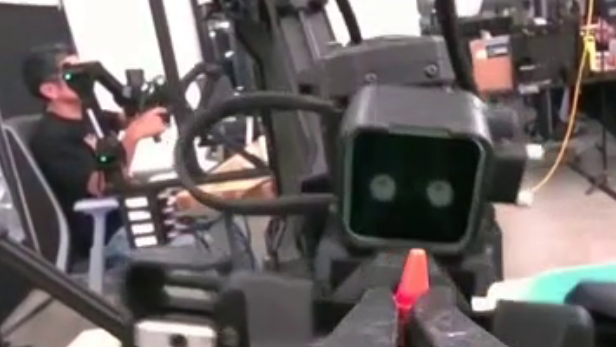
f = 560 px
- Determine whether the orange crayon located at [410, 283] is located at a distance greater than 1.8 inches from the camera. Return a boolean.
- true
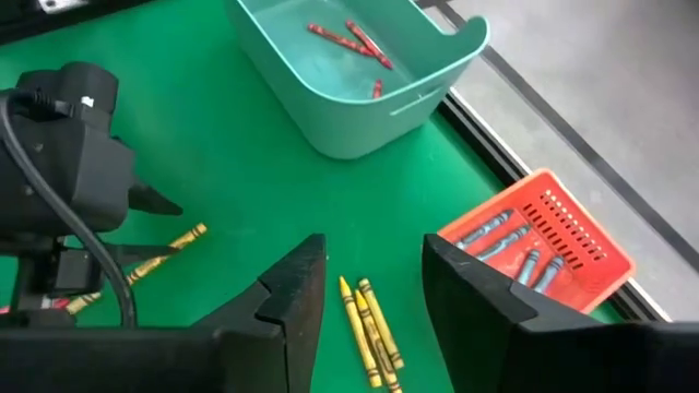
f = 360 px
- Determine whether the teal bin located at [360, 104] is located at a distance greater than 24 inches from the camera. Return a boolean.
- false
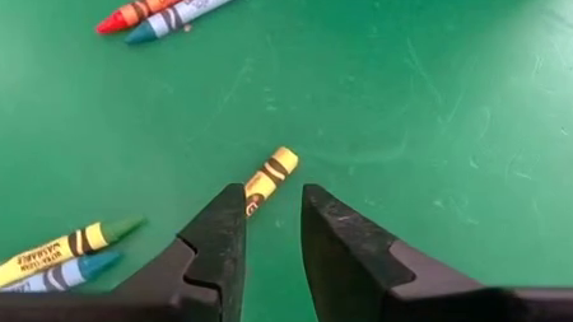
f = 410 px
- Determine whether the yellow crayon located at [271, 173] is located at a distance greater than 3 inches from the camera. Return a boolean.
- true
